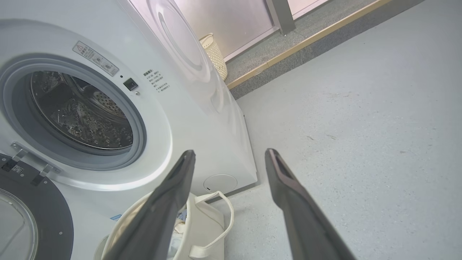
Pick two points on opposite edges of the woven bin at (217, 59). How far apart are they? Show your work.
Actual size ≈ 24.4 cm
Edges: (205, 35), (226, 77)
Size in the image = √((226 − 205)² + (77 − 35)²) = 47 px
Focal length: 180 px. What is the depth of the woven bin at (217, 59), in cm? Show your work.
Depth = focal length × actual size ÷ size in the image = 180 × 24.4 ÷ 47 = 93.4 cm
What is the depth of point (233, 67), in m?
1.132
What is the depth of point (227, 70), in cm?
114.6
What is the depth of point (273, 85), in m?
0.974
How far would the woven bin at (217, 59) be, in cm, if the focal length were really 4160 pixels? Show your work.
Depth = focal length × actual size ÷ size in the image = 4160 × 24.4 ÷ 47 = 2159.7 cm
